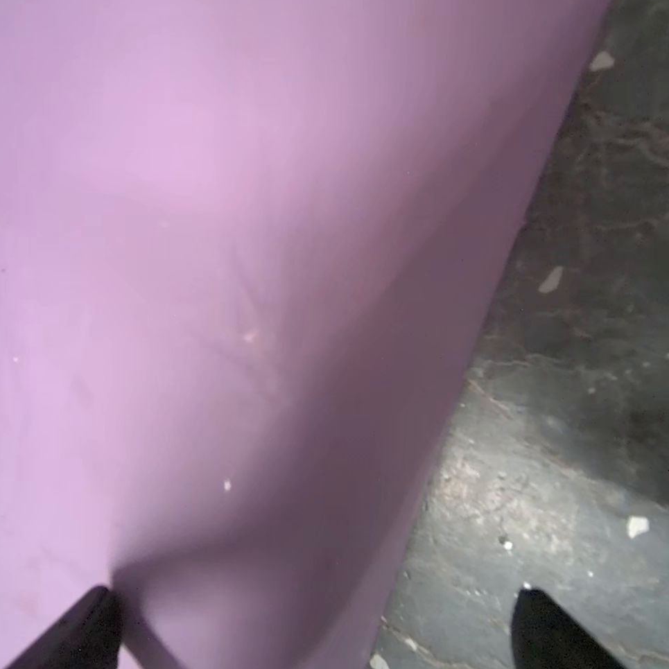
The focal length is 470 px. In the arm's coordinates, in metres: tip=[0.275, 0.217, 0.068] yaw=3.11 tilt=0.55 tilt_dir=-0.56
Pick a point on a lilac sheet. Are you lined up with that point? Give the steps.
Lilac sheet: pixel (192, 150)
Going straight down, the gripper lands at: (402, 480)
Gap right in the picture: about -0.007 m
Gap up in the picture: about 0.080 m
Picture right, in the arm's axes = (cos(yaw), sin(yaw)) = (cos(3.11), sin(3.11)) = (-1.000, 0.032)
Picture up, in the arm's axes = (-sin(yaw), cos(yaw)) = (-0.032, -1.000)
Move = gap right * picture right + gap up * picture up = -0.007 * (-1.000, 0.032) + 0.080 * (-0.032, -1.000) = (0.004, -0.080) m
Goal = tip + move = (0.275, 0.217) + (0.004, -0.080) = (0.279, 0.137) m
Distance to move = sqrt(0.004^2 + (-0.080)^2) = 0.080 m
Lined up (within 0.02 m)? 0.080 >= 0.02, so no
